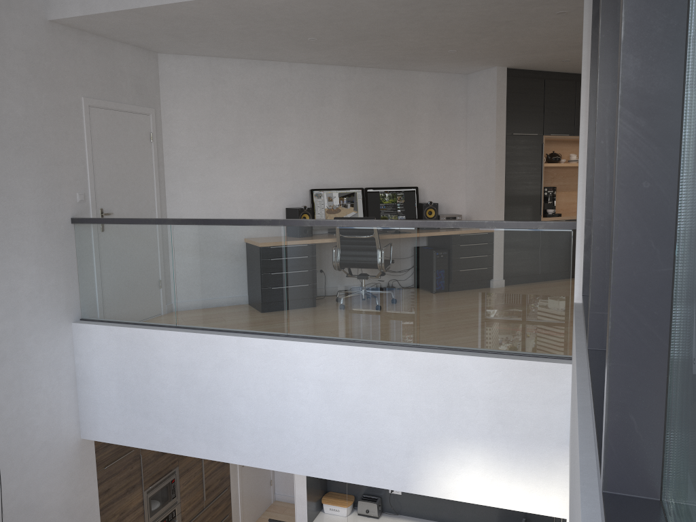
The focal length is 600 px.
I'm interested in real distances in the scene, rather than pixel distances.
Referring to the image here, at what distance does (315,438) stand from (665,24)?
3.87m

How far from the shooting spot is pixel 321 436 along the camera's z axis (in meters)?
4.51

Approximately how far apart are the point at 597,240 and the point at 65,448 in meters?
4.70

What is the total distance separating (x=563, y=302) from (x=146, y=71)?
4.56 meters

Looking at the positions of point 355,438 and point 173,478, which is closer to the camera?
point 355,438

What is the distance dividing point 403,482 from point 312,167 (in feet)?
12.8

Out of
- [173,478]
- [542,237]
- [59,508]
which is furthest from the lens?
[173,478]

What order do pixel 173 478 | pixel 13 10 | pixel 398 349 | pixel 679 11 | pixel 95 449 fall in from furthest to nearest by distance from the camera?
pixel 173 478 > pixel 95 449 > pixel 13 10 > pixel 398 349 > pixel 679 11

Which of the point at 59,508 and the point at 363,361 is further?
the point at 59,508

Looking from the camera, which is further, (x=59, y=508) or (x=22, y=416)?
(x=59, y=508)

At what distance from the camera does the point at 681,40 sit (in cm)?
122

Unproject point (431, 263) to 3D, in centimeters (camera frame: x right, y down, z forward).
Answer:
(57, 2, 415)

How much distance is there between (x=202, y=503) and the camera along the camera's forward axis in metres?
7.20

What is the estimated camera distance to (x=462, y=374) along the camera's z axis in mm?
4072

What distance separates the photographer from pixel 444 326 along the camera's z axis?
4.18 metres

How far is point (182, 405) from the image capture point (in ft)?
16.1

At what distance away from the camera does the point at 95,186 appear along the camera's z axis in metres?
5.41

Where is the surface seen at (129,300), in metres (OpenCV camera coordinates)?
(-1.84, 0.33, 5.08)

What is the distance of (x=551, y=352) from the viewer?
13.0 ft

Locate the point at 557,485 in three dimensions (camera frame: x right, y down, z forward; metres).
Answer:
(1.38, 1.47, 3.95)

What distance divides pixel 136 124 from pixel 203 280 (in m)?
2.06

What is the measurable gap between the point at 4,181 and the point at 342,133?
3727mm

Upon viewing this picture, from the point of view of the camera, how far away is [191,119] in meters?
6.39
